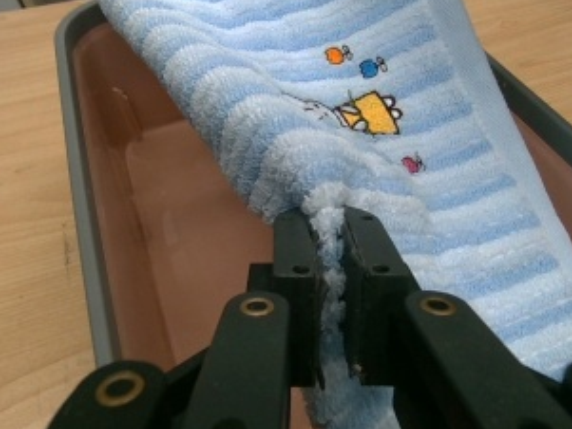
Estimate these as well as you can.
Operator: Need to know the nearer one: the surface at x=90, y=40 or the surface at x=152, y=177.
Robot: the surface at x=90, y=40
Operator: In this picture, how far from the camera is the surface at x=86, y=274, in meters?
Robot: 0.124 m
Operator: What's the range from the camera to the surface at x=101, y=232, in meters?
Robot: 0.139 m
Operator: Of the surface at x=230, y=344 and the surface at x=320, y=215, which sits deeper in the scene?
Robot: the surface at x=320, y=215
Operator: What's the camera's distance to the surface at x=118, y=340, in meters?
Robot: 0.115 m
